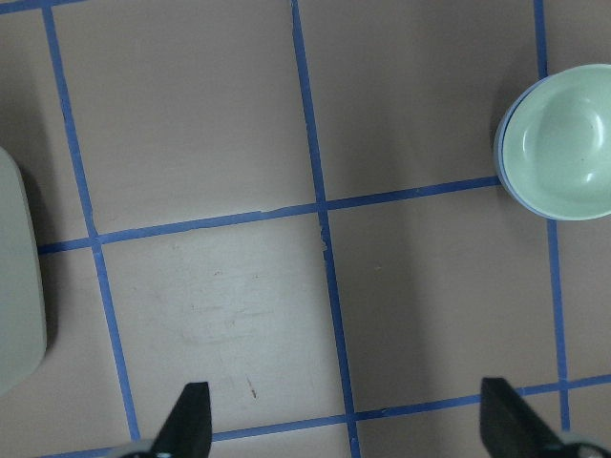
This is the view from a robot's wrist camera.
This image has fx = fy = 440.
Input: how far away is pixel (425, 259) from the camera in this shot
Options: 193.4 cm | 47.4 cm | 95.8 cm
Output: 47.4 cm
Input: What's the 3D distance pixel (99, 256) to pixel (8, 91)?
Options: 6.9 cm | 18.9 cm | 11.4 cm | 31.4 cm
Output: 18.9 cm
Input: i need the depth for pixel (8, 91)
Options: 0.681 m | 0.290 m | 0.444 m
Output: 0.444 m
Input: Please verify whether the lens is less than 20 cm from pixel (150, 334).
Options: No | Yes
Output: No
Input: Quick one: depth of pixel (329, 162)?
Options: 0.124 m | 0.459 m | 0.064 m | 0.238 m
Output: 0.459 m
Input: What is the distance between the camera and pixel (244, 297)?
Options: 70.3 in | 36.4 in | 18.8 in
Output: 18.8 in
